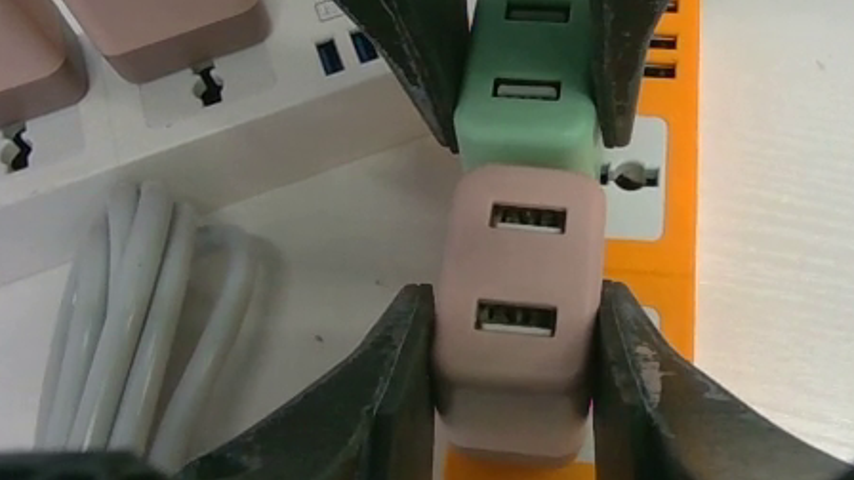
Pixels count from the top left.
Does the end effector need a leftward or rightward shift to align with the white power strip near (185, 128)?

left

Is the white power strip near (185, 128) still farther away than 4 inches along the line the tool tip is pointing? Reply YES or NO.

NO

